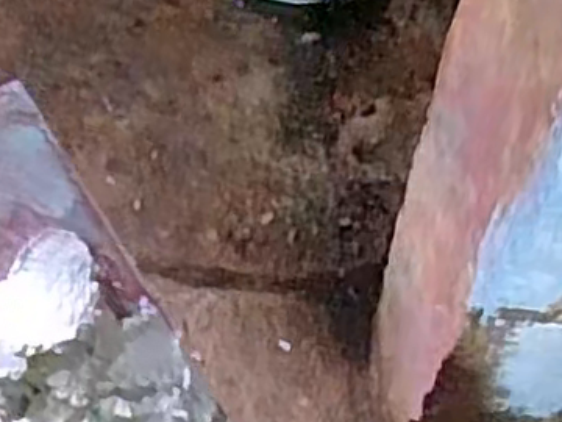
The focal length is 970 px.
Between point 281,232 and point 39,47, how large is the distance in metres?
0.363

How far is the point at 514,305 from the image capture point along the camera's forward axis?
0.524 meters

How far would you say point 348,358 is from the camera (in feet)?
2.800

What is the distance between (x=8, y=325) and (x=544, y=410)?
466 millimetres

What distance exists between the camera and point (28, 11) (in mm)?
1108

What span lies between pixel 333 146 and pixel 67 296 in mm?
716

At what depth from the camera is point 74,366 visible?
1.003ft

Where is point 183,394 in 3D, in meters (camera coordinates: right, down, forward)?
(-0.034, 0.063, 0.327)

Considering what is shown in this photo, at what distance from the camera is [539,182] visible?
0.431 m

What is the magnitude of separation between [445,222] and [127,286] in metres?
0.275

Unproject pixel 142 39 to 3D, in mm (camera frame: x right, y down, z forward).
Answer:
(-156, -189, 1095)

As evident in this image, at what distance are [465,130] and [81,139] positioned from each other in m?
0.584

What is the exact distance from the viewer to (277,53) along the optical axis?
1088mm

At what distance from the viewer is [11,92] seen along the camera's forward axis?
0.328 m

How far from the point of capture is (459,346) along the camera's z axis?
0.579 m

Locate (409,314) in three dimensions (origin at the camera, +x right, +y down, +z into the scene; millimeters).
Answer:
(85, 71, 666)

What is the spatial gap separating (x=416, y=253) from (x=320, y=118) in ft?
1.389

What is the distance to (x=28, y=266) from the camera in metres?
0.319
